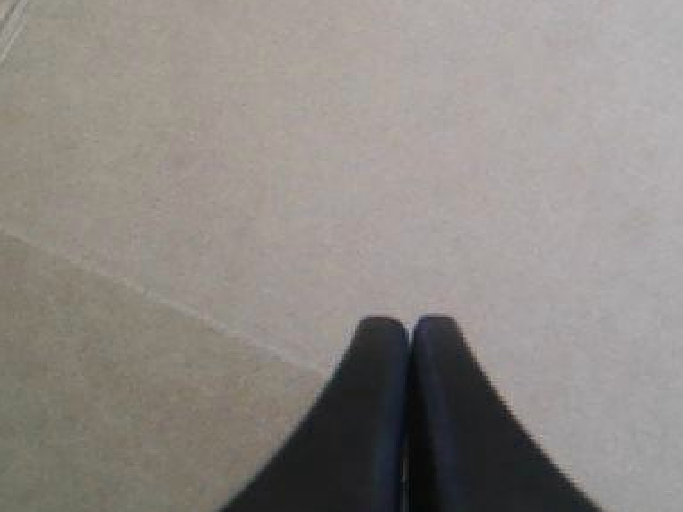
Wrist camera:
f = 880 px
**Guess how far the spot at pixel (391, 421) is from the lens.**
around 93 mm

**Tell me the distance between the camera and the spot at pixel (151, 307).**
around 271 mm

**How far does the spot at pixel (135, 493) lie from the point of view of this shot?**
around 264 mm

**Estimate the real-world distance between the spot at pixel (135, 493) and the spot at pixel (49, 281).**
around 66 mm

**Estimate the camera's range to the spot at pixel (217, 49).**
around 283 mm

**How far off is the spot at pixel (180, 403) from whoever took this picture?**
around 267 mm

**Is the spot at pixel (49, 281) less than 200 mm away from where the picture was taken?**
no

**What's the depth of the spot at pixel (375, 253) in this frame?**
around 272 mm

